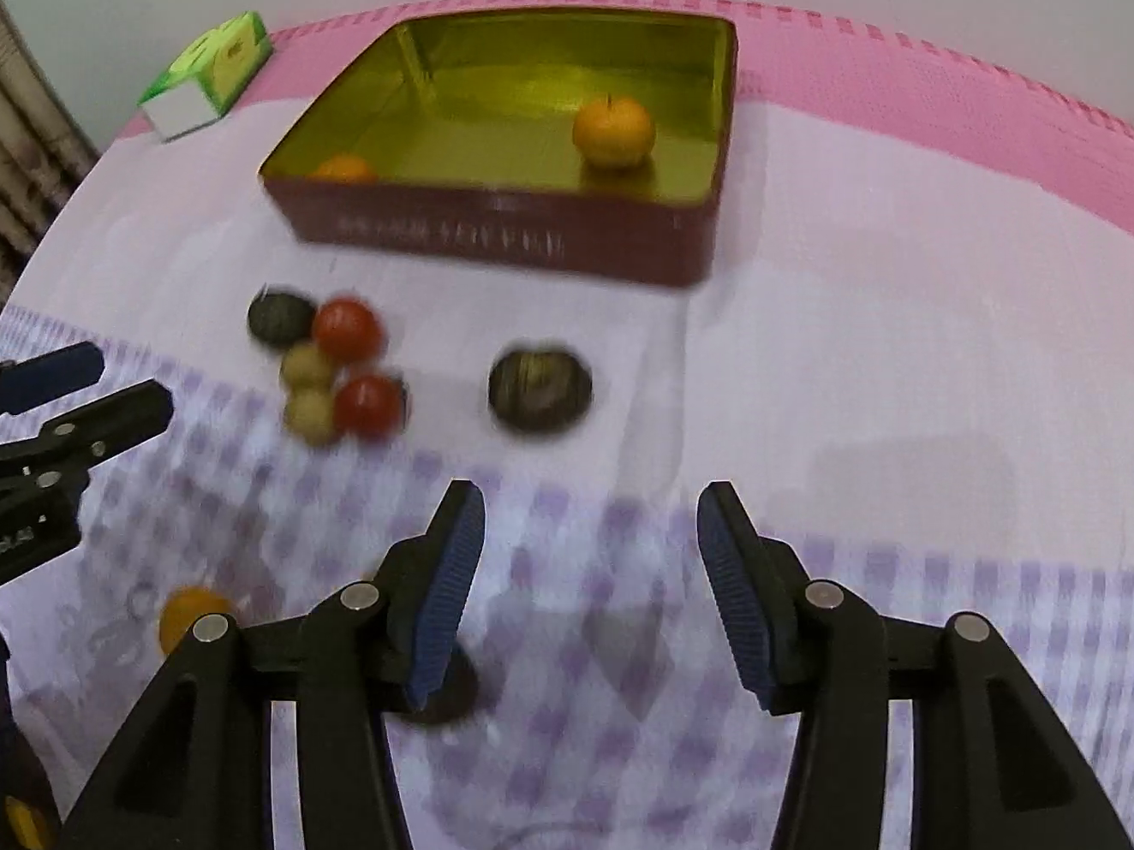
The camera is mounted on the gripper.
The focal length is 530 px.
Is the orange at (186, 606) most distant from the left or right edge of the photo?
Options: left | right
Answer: right
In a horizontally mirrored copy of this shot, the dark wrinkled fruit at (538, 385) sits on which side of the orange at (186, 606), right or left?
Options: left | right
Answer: left
